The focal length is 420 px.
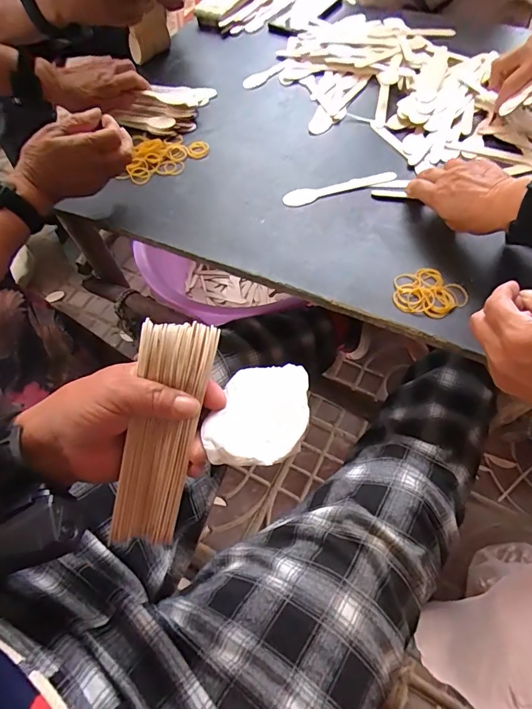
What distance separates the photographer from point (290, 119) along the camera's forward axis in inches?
25.54

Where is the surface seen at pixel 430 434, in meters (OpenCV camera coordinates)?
(0.201, 0.098, 0.509)

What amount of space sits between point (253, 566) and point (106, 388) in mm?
233

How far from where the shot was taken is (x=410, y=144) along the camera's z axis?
591mm

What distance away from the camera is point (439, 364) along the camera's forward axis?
0.615 meters

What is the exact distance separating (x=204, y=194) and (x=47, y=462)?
42.5 cm

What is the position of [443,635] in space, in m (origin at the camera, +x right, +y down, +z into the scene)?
(0.203, 0.321, 0.474)

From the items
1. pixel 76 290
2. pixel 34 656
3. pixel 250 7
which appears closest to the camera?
pixel 34 656

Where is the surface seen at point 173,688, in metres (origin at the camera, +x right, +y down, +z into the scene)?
(-0.066, 0.241, 0.299)

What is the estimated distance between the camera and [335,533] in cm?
39.2

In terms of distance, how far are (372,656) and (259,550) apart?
0.411 ft

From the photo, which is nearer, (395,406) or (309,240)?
(309,240)

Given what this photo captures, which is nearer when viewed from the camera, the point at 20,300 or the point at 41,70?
the point at 20,300

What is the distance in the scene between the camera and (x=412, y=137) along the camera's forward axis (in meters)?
0.600

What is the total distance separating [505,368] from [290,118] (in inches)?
20.77

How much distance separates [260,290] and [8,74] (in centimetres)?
55.1

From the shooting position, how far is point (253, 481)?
789mm

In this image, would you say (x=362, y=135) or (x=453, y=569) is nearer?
(x=362, y=135)

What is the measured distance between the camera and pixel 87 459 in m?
0.280

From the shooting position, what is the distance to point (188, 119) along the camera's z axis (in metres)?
0.639

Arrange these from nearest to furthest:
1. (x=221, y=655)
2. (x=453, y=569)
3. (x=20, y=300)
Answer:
(x=221, y=655) → (x=20, y=300) → (x=453, y=569)

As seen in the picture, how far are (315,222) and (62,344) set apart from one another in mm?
360

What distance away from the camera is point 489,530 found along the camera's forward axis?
0.731m
